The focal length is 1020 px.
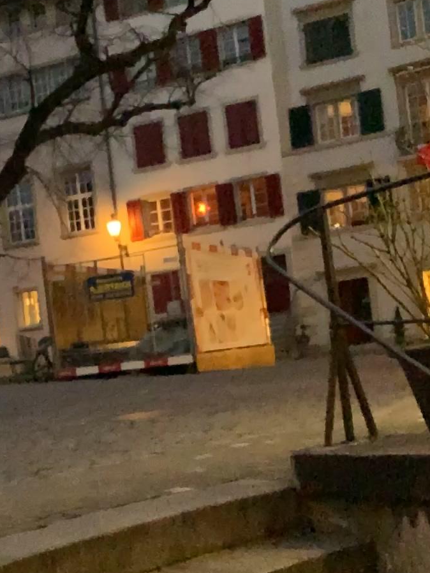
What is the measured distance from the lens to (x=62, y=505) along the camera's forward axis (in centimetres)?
378

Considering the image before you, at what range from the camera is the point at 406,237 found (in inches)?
164

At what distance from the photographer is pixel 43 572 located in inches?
113

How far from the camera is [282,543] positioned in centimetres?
348

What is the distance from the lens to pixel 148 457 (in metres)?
4.70

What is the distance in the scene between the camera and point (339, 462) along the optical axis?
340 cm

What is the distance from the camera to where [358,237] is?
4.38m

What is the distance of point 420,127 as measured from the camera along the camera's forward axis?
4226 mm

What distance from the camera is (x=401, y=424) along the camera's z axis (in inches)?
152
